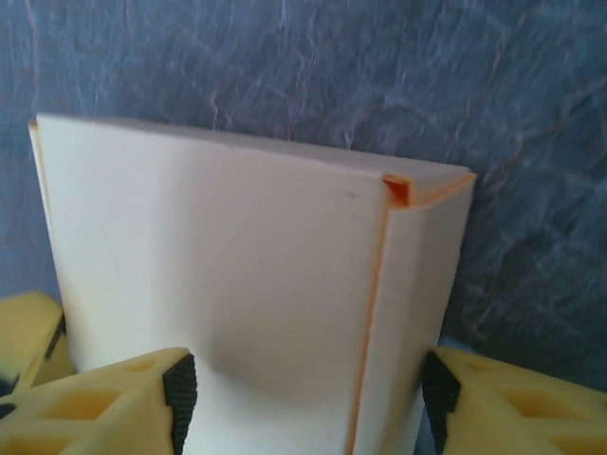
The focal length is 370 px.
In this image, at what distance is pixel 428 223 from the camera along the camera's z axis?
2.71 inches

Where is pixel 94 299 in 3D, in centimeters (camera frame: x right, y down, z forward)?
(-8.3, 2.9, 14.3)

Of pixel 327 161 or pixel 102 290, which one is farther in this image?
pixel 102 290

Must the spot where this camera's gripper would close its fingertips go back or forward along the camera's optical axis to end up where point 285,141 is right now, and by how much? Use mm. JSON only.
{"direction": "forward", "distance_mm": 25}

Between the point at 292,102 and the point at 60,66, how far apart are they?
16.9 centimetres

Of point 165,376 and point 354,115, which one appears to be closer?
point 165,376

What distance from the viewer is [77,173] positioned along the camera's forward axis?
0.421 feet

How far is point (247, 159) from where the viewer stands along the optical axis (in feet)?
0.28

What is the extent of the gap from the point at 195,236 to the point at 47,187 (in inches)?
3.34

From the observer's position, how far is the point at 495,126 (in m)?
0.08

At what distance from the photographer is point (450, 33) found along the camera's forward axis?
0.279 feet

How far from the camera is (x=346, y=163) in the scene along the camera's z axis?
75 millimetres

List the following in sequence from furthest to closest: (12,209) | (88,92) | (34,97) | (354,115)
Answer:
(12,209) > (34,97) > (88,92) > (354,115)

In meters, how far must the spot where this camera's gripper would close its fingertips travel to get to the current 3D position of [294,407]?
0.01

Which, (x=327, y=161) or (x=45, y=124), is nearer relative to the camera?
(x=327, y=161)

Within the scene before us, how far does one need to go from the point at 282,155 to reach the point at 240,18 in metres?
0.07

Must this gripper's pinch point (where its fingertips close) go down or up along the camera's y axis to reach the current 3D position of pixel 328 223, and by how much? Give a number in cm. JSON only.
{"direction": "up", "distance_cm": 3.5}

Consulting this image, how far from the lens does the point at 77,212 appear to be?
13.5cm

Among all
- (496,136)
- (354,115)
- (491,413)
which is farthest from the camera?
(354,115)

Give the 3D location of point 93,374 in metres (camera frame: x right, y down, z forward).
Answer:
(-0.043, 0.030, 0.074)

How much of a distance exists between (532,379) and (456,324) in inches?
1.10

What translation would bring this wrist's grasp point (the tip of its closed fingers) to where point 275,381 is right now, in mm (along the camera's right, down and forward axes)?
(-9, 5, 2)

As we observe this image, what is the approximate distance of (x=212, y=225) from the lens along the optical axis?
96 mm

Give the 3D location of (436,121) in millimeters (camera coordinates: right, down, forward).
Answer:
(32, -25, 91)

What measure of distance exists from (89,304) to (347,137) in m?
0.12

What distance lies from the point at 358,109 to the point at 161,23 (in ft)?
0.32

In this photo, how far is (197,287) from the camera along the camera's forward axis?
0.10m
